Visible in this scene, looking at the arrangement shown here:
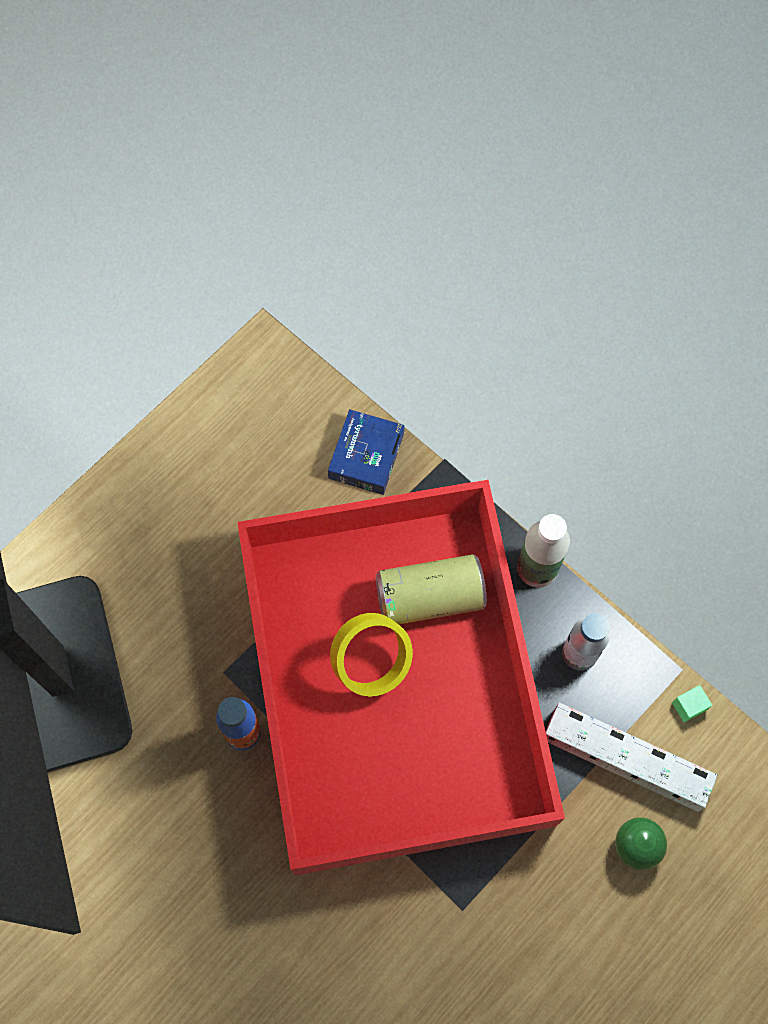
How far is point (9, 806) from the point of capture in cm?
118.0

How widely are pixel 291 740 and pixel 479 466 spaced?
1123mm

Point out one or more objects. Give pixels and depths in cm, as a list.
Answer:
- block (692, 703): 151.7 cm
- bottle (543, 551): 148.8 cm

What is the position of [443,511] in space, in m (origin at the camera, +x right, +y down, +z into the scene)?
(0.073, -0.001, 1.612)

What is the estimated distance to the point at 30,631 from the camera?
136.9 cm

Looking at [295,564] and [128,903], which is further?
[295,564]

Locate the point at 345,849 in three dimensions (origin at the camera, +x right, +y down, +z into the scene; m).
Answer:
(-0.043, 0.379, 1.484)

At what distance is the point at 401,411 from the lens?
2591 mm

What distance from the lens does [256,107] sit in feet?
9.305

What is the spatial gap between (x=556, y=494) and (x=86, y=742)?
1.254 meters

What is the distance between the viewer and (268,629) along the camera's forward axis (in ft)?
5.157

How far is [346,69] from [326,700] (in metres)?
1.779

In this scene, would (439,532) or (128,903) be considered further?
(439,532)

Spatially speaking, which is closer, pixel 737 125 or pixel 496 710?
pixel 496 710

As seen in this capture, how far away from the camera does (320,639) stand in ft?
5.144

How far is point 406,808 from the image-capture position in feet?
4.923

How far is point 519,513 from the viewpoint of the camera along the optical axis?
2519 mm

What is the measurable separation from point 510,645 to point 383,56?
1768 mm
